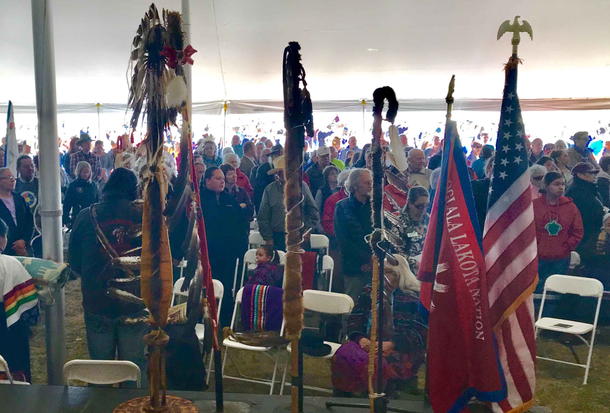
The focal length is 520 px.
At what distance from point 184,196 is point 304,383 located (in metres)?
2.51

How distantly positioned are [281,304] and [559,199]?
3.06 metres

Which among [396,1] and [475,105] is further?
[475,105]

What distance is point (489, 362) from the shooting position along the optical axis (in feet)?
8.53

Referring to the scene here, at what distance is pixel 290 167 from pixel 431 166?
18.9 feet

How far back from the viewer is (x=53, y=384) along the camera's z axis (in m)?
3.76

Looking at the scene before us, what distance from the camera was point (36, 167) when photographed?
7.47 metres

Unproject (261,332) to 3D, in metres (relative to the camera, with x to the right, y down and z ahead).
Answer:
(-0.31, 0.92, 3.76)

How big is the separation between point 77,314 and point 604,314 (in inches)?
231

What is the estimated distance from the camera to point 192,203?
2510mm

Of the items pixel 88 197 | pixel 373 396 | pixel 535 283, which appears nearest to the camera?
pixel 373 396

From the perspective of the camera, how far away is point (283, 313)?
238cm

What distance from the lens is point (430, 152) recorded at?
11803 millimetres

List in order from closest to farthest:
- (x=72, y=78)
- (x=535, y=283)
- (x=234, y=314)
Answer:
(x=535, y=283) → (x=234, y=314) → (x=72, y=78)

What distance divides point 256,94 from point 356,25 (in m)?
3.71

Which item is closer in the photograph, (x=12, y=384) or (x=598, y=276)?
(x=12, y=384)

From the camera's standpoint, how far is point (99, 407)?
2462 millimetres

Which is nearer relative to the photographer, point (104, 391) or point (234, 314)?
point (104, 391)

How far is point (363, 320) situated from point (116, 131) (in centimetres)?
1032

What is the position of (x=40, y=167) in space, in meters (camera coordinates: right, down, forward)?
(-1.91, -0.28, 3.70)

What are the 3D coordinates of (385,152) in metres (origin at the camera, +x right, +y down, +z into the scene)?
(0.36, -0.24, 2.38)

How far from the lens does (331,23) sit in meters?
8.27

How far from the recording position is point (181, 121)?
2397 millimetres
